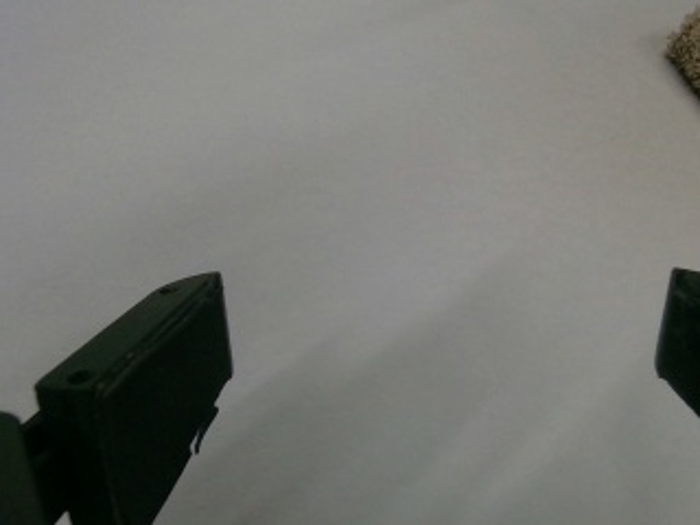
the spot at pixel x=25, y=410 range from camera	4.7 in
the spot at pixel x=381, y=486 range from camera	4.4 in
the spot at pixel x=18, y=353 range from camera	5.0 in
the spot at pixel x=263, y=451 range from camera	4.6 in
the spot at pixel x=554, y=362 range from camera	5.1 in
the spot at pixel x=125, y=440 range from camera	2.5 in
